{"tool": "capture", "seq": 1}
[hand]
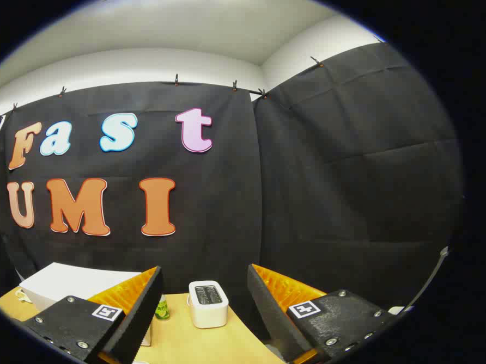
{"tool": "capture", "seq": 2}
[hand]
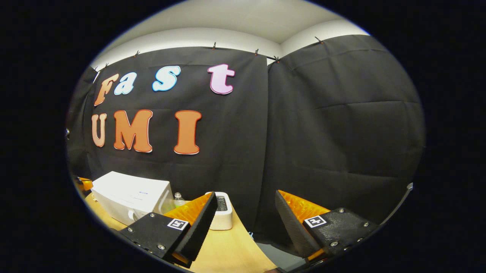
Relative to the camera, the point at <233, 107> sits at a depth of 79.6 cm.
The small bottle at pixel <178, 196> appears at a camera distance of 45.6 cm.
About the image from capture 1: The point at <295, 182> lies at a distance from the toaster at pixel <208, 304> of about 71.4 cm.
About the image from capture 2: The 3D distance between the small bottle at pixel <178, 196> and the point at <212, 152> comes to 39.0 cm.
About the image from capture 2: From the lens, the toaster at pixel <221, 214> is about 41.9 cm away.
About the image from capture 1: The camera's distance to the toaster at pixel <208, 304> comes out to 45.5 cm.
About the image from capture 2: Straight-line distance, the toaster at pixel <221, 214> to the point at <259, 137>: 60.7 cm.
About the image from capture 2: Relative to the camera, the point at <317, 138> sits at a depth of 58.2 cm.
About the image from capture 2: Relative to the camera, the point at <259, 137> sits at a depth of 85.0 cm.
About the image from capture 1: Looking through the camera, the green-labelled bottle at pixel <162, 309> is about 42.8 cm away.
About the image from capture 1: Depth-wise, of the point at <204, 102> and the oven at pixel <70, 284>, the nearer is the oven at pixel <70, 284>.
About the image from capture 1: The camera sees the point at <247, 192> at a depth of 91.2 cm.
